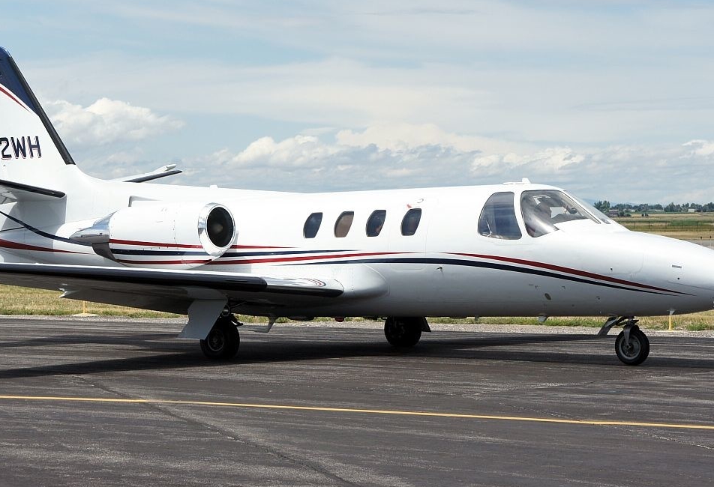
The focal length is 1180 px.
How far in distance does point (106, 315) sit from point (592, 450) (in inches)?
914

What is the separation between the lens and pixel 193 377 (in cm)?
1746

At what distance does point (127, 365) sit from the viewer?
19.3 metres

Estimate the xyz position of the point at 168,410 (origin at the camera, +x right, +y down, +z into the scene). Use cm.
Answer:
(-222, 196, 1388)

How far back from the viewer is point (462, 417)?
43.1 ft

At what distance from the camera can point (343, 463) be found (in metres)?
10.4

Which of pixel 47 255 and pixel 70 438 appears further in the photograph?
pixel 47 255

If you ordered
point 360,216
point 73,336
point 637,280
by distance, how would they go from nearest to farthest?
point 637,280 < point 360,216 < point 73,336

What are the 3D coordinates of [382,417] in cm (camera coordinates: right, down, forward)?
(28, 193, 1317)

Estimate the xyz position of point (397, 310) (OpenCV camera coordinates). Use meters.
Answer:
(0.69, 1.14, 20.17)

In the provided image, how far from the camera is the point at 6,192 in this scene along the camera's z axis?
2299 cm

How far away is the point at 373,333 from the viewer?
26.1m

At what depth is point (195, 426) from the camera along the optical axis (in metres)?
12.6

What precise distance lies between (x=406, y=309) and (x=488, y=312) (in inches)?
59.2

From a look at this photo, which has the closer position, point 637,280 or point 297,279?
point 637,280

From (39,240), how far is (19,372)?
5770 millimetres

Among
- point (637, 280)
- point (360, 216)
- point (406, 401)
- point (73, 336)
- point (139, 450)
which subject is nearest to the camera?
point (139, 450)

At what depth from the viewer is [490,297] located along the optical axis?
18968mm

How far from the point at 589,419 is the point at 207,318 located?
28.5ft

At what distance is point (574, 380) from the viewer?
16.5m

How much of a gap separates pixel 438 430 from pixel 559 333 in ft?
44.4

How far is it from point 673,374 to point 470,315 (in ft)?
12.2

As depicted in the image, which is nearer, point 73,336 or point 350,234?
point 350,234
